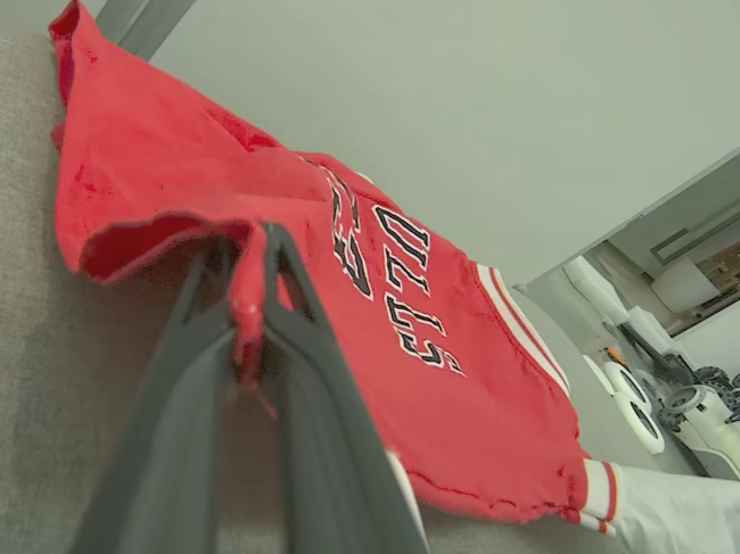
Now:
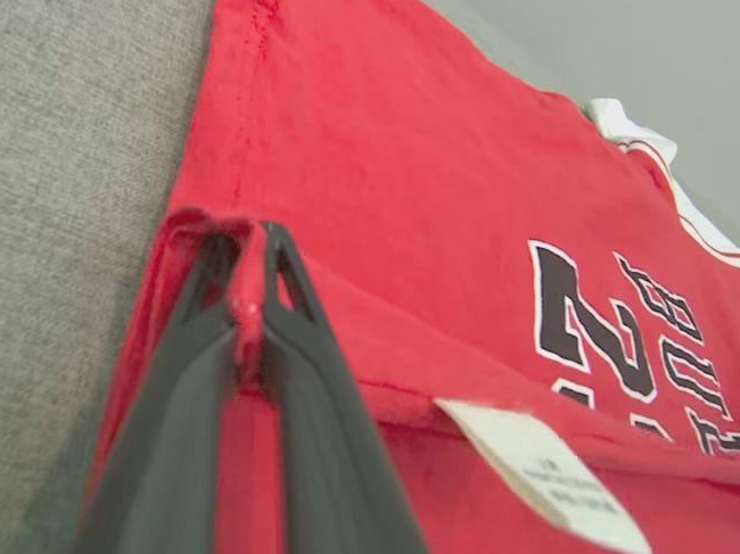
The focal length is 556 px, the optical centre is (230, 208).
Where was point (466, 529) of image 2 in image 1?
out of view
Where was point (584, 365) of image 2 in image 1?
hidden
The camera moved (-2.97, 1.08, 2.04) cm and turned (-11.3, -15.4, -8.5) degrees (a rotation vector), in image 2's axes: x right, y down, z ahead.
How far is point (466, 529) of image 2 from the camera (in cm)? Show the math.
Match in image 1: out of view, so can't triangulate
Depth by eye: about 14.0 cm
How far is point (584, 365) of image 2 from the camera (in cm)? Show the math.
Match in image 1: hidden, so can't triangulate
Depth by eye: about 19.8 cm
